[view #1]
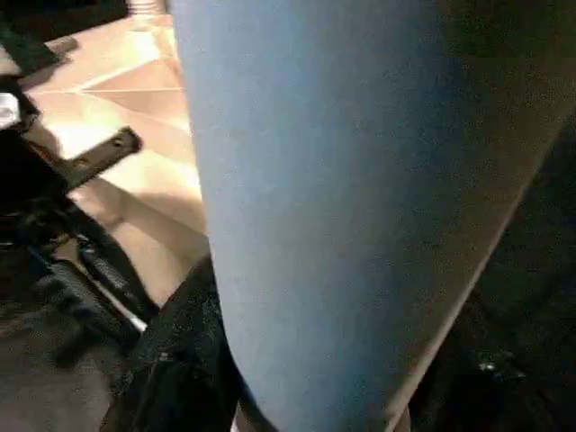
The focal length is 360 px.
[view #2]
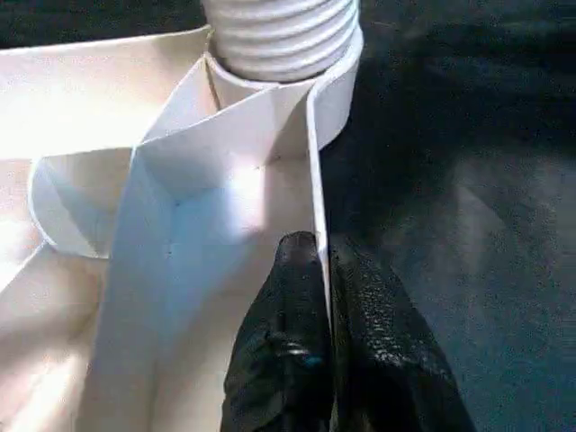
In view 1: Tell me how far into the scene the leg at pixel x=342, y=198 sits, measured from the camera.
43 millimetres
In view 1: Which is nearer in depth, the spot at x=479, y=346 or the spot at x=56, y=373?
the spot at x=479, y=346
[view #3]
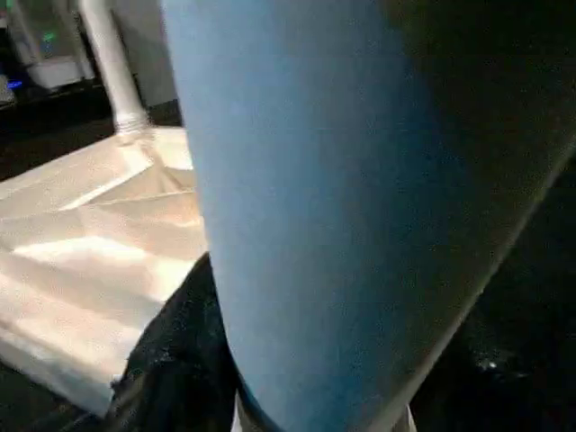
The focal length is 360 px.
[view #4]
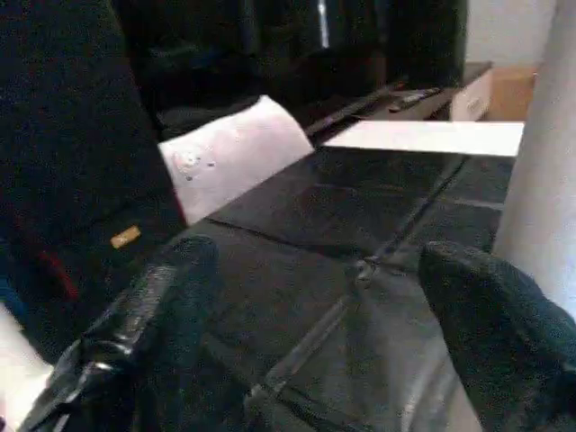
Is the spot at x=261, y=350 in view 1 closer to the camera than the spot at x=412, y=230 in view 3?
no
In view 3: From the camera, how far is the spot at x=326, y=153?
40 millimetres
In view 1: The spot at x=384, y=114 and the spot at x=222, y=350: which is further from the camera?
the spot at x=222, y=350
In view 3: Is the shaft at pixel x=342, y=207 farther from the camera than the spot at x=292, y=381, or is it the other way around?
the spot at x=292, y=381
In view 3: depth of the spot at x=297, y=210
45 millimetres
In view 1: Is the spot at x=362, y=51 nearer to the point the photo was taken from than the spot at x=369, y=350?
yes
